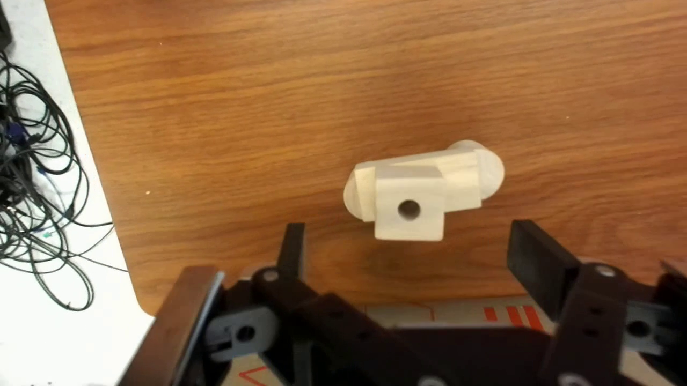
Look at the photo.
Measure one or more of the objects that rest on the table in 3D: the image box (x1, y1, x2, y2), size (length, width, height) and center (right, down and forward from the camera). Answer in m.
1. cream round block: [344, 140, 505, 241]; [0.083, 0.044, 0.047]; [0.043, -0.004, 0.216] m

